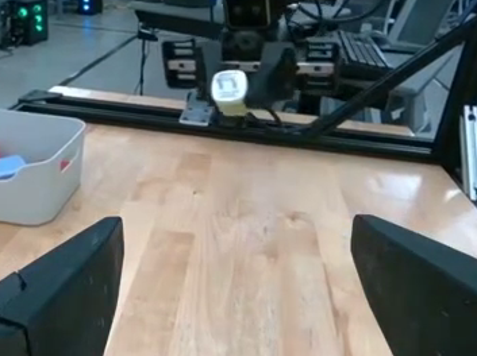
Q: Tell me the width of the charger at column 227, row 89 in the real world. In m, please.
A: approximately 0.031 m
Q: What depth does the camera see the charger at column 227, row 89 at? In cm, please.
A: approximately 38.9 cm
